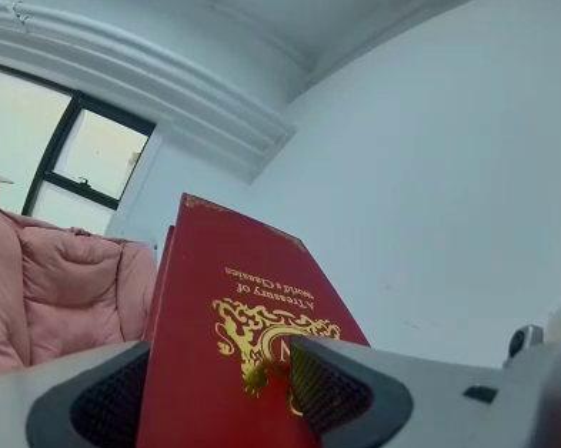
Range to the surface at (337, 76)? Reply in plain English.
Seen from the camera, the surface at (337, 76) lies at a depth of 1504 mm.
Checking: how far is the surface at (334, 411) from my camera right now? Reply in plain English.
In camera coordinates, the surface at (334, 411) has a depth of 78 mm.
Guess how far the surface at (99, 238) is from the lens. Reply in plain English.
Along the camera's viewing axis, the surface at (99, 238) is 551 mm out.
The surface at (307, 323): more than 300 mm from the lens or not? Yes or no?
no
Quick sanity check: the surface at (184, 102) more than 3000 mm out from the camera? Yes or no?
no
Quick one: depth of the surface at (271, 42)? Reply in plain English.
The distance between the camera and the surface at (271, 42) comes out to 1965 mm.
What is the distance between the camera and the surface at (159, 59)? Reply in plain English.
The depth of the surface at (159, 59) is 1130 mm.
